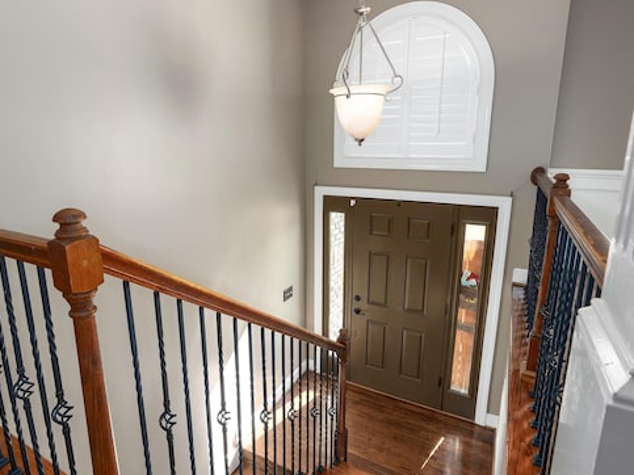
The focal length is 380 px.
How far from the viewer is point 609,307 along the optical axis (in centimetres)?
56

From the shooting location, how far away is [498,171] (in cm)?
331

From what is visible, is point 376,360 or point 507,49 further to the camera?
point 376,360

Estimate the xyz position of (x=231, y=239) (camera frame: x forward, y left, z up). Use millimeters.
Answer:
(3167, 728, -15)

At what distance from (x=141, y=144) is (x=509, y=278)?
3.19 metres

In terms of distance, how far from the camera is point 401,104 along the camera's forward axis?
11.6 feet

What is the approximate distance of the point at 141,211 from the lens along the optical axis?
91.5 inches

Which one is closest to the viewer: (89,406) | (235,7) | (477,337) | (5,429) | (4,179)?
(89,406)

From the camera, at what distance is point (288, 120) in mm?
3748

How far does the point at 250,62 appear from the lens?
3.15m

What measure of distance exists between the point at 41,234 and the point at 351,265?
2.94 meters

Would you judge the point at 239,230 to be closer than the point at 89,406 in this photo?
No

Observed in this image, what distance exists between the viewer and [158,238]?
8.11 feet

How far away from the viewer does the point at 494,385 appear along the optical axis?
3692mm

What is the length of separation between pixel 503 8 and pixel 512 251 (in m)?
2.01

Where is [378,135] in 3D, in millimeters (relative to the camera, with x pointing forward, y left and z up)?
(3691, -599, 999)

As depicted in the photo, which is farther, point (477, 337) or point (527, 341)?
point (477, 337)

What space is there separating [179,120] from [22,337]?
61.4 inches

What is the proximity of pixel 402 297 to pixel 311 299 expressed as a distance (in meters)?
1.07

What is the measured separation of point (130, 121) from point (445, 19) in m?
2.71

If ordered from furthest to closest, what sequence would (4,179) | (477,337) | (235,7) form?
1. (477,337)
2. (235,7)
3. (4,179)

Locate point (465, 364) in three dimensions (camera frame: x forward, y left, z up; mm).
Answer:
(3843, -1473, -1261)

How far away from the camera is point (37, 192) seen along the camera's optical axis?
5.81ft
